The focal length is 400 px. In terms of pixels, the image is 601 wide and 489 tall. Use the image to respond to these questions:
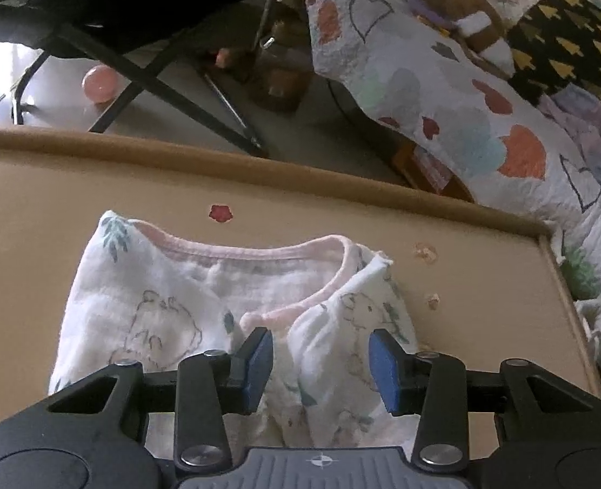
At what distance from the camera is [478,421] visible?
19.4cm

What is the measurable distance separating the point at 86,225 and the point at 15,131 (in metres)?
0.10

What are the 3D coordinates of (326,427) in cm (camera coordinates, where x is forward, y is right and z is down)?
(15.0, 0.9, 7.2)

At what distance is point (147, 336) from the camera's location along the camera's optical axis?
15.2 cm

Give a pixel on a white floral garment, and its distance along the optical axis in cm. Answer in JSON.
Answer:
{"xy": [199, 298], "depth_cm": 16.0}

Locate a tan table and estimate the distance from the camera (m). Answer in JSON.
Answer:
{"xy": [5, 277], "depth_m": 0.166}

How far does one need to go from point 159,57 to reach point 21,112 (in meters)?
0.52

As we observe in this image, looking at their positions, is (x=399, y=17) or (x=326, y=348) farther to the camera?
(x=399, y=17)

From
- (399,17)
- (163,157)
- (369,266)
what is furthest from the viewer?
(399,17)

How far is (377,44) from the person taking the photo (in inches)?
30.04

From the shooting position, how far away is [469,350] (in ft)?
0.73

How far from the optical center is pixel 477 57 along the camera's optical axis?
0.81 meters

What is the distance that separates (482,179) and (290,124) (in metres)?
0.58

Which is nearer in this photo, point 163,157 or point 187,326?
point 187,326

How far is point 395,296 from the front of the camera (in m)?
0.21

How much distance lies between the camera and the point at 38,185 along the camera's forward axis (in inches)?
8.02

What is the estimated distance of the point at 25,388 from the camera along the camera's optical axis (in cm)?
14.0

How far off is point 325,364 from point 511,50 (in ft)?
3.22

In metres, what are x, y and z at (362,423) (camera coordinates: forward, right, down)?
(0.156, 0.025, 0.075)
